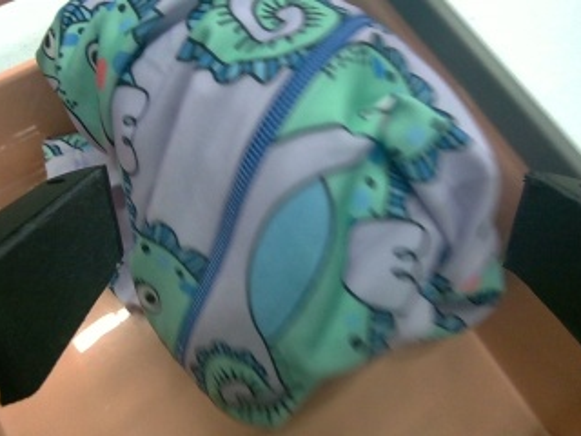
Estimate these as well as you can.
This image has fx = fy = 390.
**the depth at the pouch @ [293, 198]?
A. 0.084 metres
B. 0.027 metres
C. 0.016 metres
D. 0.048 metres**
A.

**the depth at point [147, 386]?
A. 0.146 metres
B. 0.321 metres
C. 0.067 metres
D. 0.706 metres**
A.

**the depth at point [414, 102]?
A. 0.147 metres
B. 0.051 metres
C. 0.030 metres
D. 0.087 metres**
D.

